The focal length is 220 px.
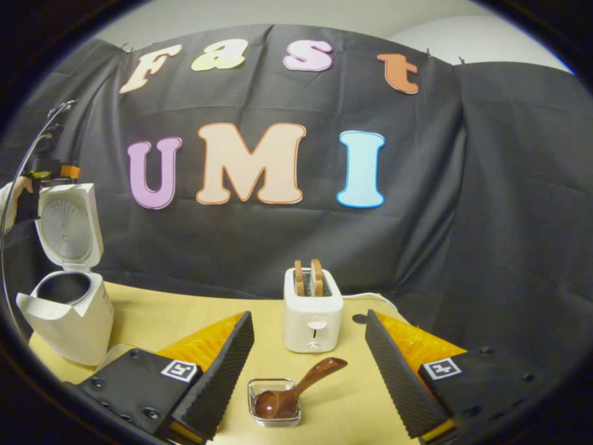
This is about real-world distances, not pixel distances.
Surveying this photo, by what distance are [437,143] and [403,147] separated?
17.8cm

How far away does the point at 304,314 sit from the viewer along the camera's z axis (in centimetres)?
39.3

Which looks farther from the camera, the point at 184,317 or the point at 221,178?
the point at 221,178

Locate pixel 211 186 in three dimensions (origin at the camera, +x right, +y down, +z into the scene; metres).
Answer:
(-0.305, -0.147, 0.725)

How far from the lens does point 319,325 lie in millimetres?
386

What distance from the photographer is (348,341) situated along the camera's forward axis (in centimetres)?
46.6

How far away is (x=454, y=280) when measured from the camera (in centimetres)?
71.8

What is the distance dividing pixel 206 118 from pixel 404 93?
0.848 m

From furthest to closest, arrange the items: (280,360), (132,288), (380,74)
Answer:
1. (380,74)
2. (132,288)
3. (280,360)

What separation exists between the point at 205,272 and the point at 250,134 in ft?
2.017

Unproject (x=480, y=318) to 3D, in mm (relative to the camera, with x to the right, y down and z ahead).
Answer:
(716, 428, 535)

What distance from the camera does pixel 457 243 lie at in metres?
0.743

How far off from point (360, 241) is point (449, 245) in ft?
1.433

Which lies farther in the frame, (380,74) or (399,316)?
(380,74)

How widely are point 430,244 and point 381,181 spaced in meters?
0.363

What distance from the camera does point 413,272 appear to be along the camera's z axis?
79.2 cm

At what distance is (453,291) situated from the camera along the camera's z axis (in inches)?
27.92

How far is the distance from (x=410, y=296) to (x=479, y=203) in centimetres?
54.2

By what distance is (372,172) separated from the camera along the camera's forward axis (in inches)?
30.46

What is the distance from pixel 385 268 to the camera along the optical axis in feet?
2.631

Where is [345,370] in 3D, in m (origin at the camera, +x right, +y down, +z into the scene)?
(0.100, 0.368, 0.361)

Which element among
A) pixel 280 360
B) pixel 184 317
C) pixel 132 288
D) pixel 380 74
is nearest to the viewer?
pixel 280 360

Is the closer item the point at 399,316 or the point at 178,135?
the point at 399,316
